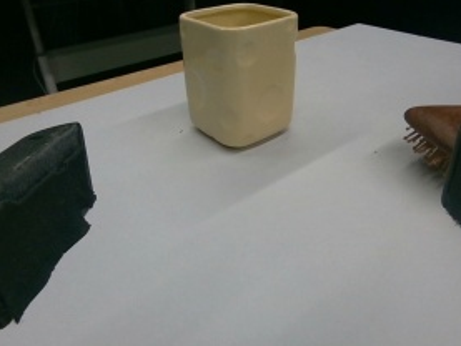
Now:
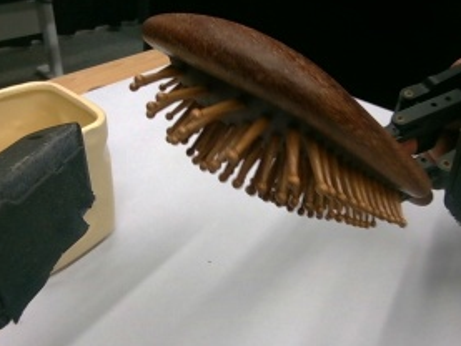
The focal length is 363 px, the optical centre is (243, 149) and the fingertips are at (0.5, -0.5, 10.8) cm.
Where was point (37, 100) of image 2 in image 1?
[245, 13]
